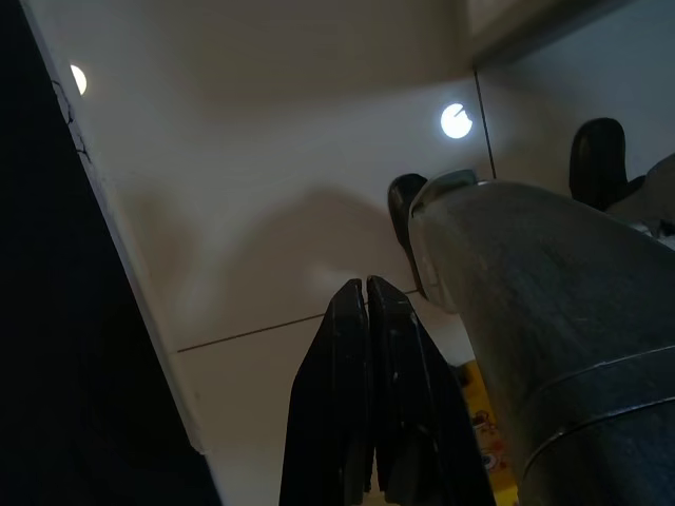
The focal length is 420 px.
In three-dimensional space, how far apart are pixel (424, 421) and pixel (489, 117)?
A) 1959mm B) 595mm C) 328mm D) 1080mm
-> B
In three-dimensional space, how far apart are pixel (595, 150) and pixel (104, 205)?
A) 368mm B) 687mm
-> B
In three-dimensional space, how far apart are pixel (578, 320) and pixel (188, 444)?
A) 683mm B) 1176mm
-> A
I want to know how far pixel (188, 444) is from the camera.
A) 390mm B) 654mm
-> B
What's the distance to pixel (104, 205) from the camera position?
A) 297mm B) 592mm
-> B
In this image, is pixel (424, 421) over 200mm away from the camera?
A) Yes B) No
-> B
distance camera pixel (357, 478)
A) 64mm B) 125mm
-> A
